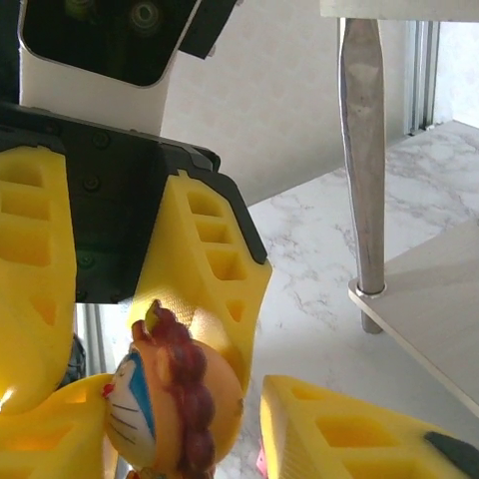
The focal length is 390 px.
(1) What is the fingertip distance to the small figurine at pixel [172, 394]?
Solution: approx. 23 mm
